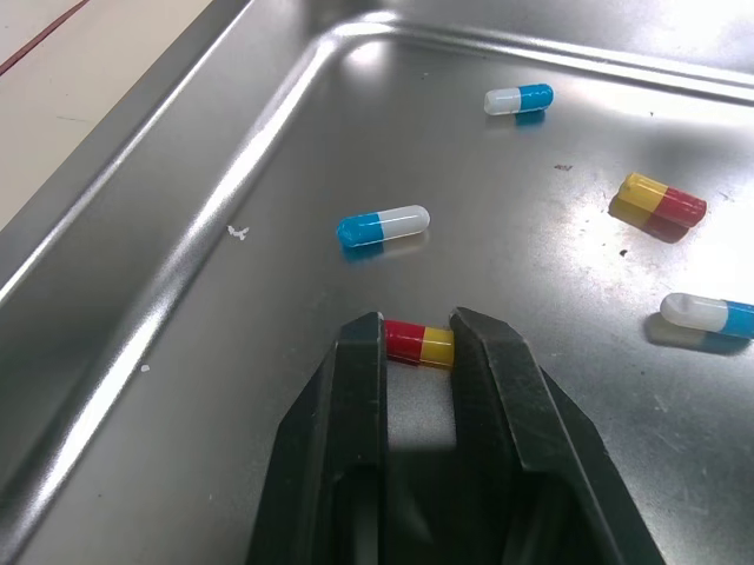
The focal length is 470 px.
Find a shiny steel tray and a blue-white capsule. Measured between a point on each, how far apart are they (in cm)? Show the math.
Shiny steel tray: pixel (291, 117), depth ≈ 13.8 cm
Blue-white capsule: pixel (378, 226), depth ≈ 11.2 cm
Offset across the image ≈ 4.5 cm
Depth offset = 13.8 − 11.2 = 2.6 cm
Distance = √(offset across the image² + depth offset²) = √(4.5² + 2.6²) = 5.2 cm
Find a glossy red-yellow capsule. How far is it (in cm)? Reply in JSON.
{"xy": [415, 344], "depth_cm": 9.9}
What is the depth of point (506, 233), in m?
0.114
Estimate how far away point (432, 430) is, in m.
0.092
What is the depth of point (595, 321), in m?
0.101
